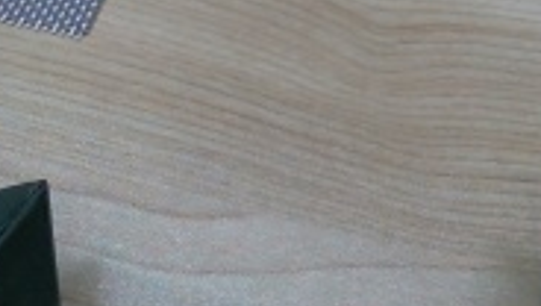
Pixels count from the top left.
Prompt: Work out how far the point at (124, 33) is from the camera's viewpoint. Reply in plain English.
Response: The point at (124, 33) sits 13.0 cm from the camera.

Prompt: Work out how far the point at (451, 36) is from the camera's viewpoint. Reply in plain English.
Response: The point at (451, 36) sits 13.3 cm from the camera.

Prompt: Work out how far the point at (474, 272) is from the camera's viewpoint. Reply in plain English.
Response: The point at (474, 272) sits 10.7 cm from the camera.

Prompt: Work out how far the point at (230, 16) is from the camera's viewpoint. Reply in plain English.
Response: The point at (230, 16) sits 13.3 cm from the camera.

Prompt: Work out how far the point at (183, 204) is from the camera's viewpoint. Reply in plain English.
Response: The point at (183, 204) sits 11.1 cm from the camera.

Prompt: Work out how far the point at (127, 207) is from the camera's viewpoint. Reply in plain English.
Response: The point at (127, 207) sits 11.1 cm from the camera.

